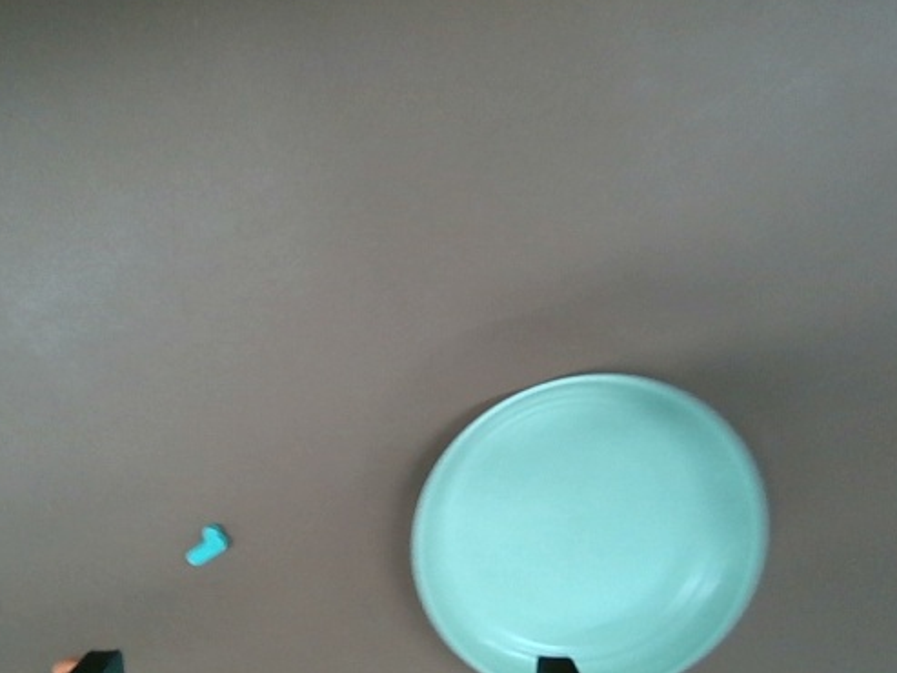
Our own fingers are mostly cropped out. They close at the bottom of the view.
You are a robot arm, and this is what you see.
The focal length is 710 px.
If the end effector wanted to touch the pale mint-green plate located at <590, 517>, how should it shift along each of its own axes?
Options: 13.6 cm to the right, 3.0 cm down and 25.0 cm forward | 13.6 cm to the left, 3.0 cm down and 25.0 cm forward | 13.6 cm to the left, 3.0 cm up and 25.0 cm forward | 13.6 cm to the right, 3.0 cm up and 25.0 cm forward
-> 13.6 cm to the right, 3.0 cm down and 25.0 cm forward
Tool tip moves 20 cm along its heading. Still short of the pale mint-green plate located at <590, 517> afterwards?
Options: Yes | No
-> Yes
